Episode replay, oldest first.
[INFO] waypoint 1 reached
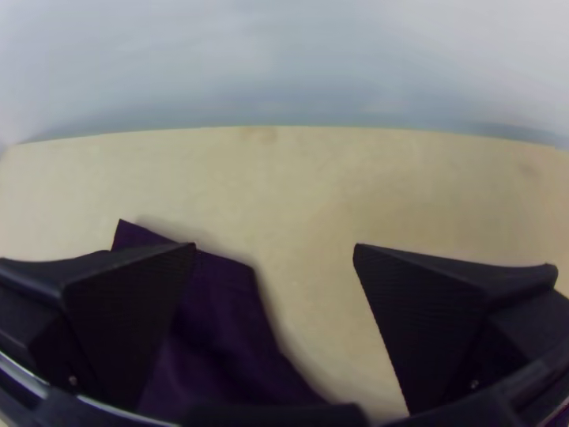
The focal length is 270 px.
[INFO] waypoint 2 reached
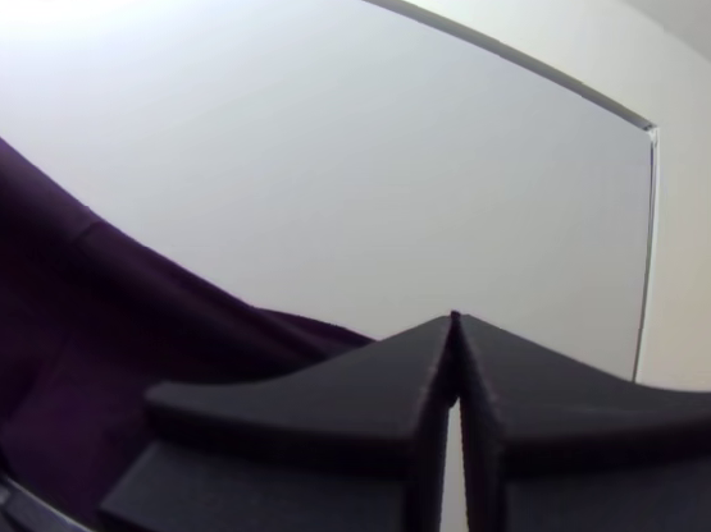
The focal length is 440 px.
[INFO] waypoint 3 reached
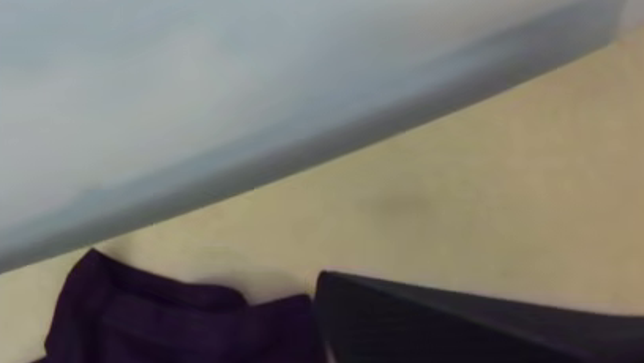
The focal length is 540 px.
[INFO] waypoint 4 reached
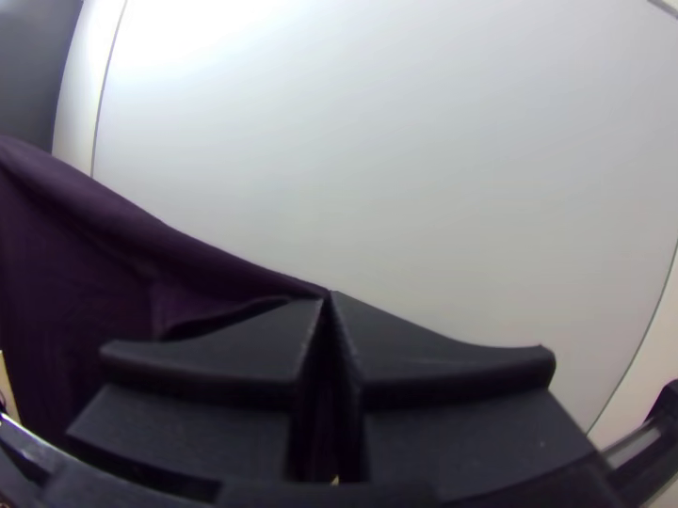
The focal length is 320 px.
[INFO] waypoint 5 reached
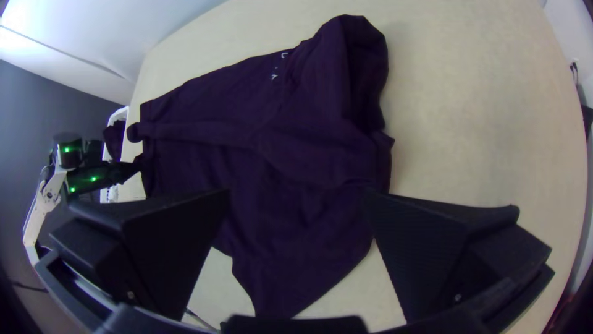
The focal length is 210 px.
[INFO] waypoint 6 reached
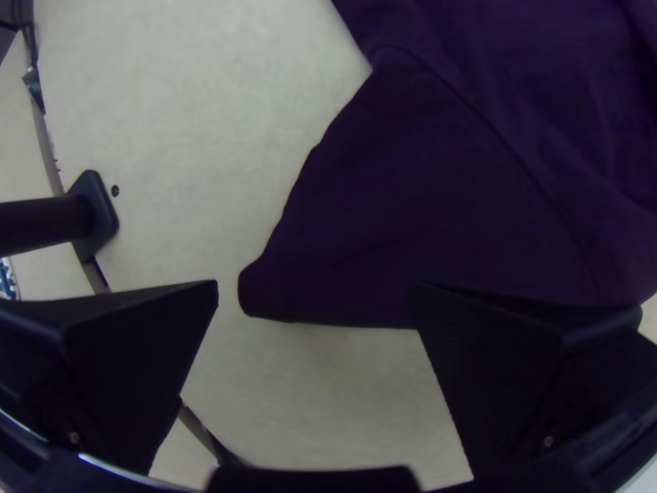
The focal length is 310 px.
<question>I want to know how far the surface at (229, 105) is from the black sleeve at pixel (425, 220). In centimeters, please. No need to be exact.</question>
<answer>11 cm</answer>
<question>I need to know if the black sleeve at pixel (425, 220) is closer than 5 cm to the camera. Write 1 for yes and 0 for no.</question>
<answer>0</answer>
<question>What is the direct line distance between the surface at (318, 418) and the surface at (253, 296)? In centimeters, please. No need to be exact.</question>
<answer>9 cm</answer>
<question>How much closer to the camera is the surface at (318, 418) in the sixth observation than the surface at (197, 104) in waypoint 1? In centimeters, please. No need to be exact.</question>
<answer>12 cm</answer>
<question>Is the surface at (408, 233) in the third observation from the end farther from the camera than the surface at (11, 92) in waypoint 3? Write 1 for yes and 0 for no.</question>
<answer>1</answer>
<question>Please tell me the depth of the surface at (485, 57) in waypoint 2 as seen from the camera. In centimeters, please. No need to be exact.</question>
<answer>77 cm</answer>
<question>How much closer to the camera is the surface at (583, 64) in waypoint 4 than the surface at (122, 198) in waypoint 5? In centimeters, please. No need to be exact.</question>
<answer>15 cm</answer>
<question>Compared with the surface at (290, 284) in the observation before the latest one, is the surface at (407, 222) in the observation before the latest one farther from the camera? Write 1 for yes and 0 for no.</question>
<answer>0</answer>
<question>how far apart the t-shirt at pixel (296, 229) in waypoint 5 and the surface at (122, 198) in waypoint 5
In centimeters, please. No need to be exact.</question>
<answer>69 cm</answer>
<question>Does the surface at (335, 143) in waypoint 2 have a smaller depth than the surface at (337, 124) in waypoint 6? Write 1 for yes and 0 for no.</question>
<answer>0</answer>
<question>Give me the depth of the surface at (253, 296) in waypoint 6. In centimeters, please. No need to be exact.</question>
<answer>15 cm</answer>
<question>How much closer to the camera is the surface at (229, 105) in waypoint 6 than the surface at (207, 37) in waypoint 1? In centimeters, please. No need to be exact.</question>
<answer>7 cm</answer>
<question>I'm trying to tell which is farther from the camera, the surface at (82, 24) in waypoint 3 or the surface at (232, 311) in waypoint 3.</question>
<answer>The surface at (232, 311) in waypoint 3</answer>
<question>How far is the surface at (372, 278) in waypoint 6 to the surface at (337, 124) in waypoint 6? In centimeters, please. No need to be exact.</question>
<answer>7 cm</answer>
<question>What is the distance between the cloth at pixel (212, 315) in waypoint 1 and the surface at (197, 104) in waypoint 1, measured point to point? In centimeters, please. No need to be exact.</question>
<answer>23 cm</answer>
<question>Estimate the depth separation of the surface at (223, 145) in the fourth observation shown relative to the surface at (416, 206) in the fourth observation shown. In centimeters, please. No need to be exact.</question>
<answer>11 cm</answer>
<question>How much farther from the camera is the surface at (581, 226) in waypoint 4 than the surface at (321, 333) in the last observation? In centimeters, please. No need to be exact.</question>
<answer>30 cm</answer>
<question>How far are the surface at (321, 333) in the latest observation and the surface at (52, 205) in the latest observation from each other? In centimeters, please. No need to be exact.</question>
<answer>16 cm</answer>
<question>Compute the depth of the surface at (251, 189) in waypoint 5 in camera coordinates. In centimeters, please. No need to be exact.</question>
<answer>28 cm</answer>
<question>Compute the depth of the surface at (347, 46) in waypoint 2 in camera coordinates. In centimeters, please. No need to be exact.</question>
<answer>71 cm</answer>
